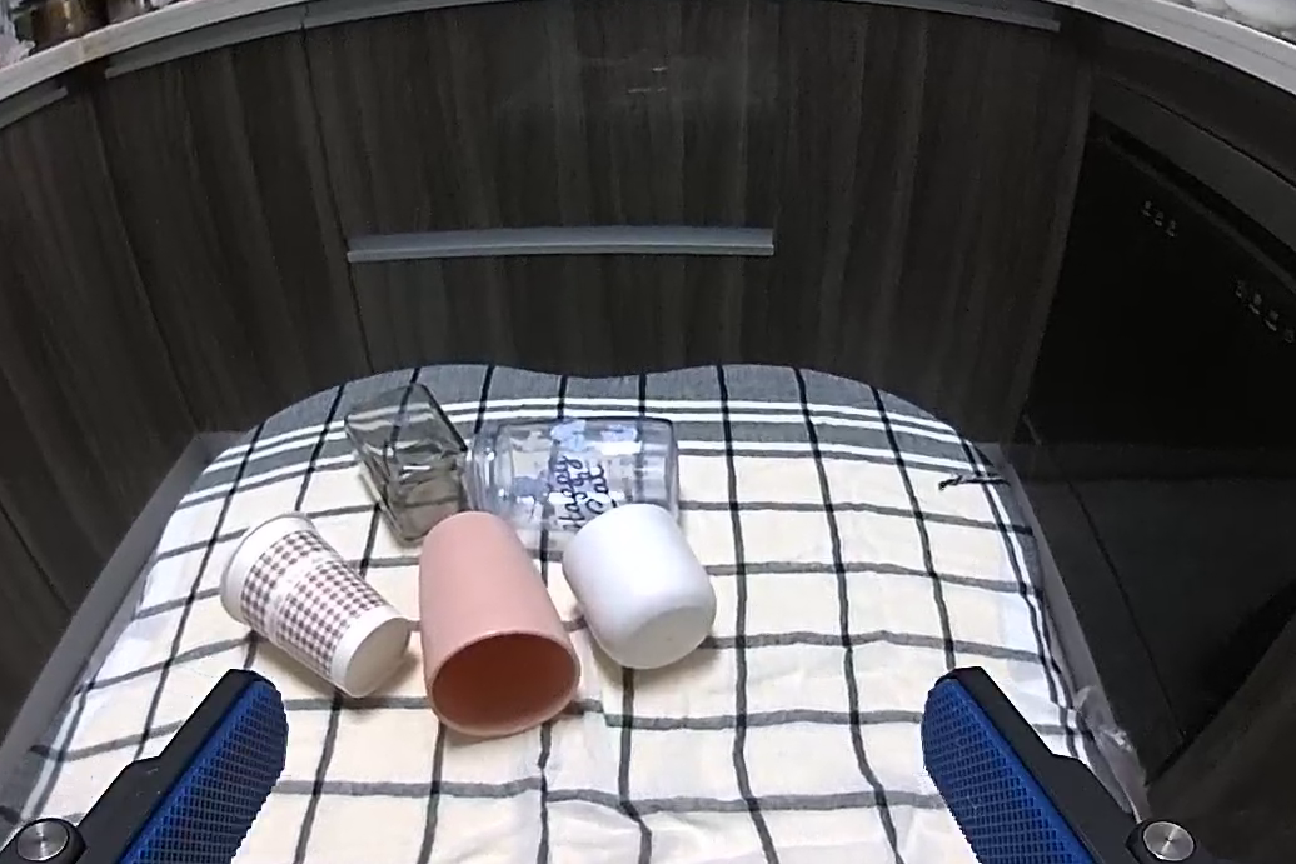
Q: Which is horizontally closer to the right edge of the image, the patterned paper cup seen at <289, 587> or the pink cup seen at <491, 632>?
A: the pink cup
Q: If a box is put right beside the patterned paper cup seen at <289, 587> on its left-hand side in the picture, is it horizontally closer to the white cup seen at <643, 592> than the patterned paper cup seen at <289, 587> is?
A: no
